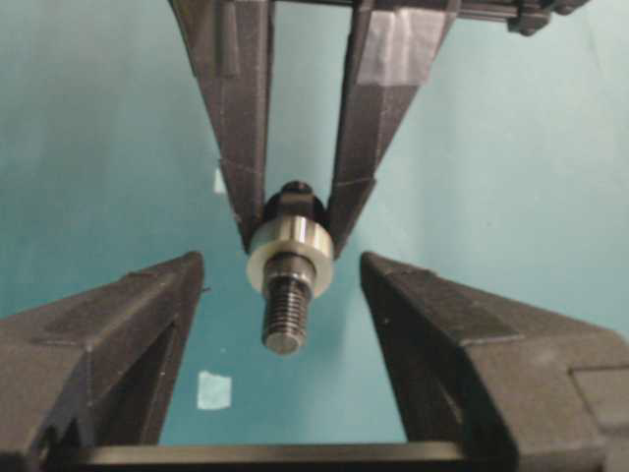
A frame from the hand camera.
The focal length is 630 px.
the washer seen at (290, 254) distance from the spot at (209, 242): 10 cm.
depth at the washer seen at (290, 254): 16 cm.
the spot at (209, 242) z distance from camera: 26 cm.
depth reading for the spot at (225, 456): 7 cm.
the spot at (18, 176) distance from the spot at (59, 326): 19 cm.
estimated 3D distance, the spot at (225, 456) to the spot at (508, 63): 28 cm.
